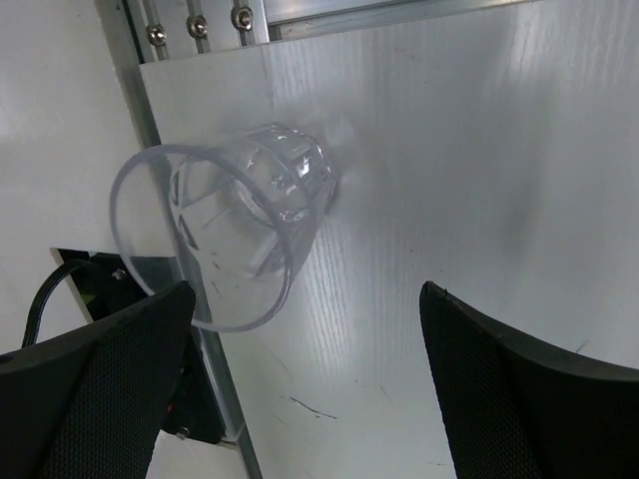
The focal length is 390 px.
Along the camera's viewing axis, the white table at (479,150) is 0.187 metres out.
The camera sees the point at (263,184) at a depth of 0.223 metres.
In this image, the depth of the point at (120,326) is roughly 0.098 metres.
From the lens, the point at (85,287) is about 0.332 metres away.
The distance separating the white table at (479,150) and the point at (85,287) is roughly 0.323 metres.
